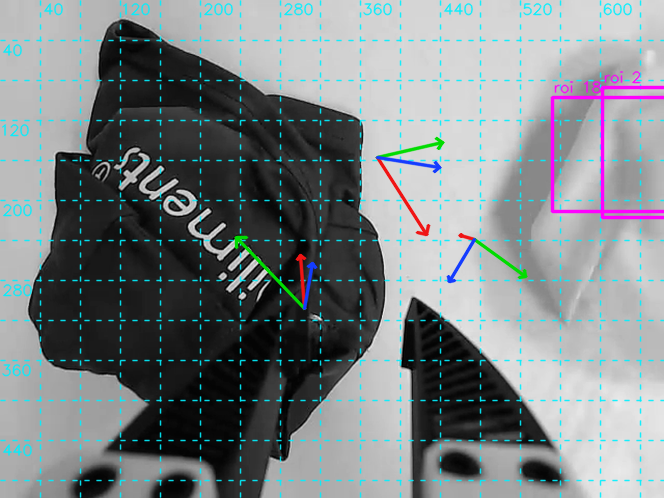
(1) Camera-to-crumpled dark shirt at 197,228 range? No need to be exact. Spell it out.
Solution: nineteen centimetres
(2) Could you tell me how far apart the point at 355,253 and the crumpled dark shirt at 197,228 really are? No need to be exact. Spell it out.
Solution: seven centimetres
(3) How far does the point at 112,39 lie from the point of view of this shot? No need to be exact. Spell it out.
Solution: twenty-four centimetres
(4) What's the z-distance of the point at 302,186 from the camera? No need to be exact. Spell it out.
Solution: twenty-one centimetres
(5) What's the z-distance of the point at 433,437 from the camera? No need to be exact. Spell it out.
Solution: eight centimetres
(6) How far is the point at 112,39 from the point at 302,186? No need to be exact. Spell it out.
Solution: thirteen centimetres
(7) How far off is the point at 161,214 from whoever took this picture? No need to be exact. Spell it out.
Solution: nineteen centimetres
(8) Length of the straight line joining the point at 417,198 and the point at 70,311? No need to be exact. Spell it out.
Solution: sixteen centimetres
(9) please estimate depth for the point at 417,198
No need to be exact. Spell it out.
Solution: twenty-three centimetres
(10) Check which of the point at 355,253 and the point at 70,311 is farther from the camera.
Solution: the point at 355,253
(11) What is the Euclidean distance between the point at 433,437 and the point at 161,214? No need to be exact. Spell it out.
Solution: fifteen centimetres
